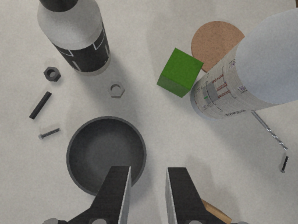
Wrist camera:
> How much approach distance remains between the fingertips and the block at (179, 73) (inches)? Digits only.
5.0
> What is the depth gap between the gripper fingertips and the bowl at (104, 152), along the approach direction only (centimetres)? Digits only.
11.6
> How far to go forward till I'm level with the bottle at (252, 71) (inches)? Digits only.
1.5
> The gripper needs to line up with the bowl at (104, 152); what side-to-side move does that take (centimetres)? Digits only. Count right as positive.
-5.4
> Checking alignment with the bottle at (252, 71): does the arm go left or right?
right
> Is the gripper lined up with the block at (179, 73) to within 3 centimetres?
no
